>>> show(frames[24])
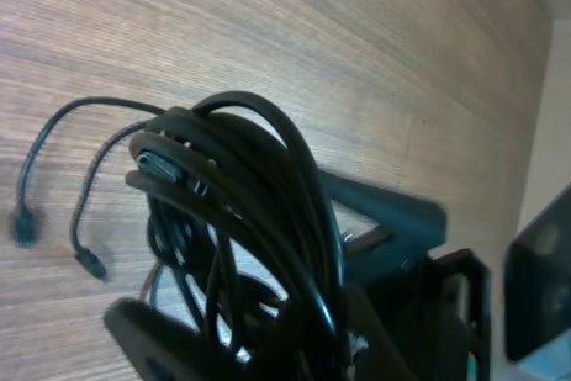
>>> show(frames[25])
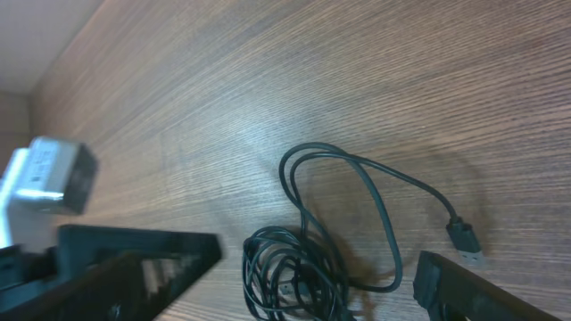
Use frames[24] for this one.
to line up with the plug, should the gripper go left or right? left
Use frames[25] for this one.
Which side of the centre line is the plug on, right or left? right
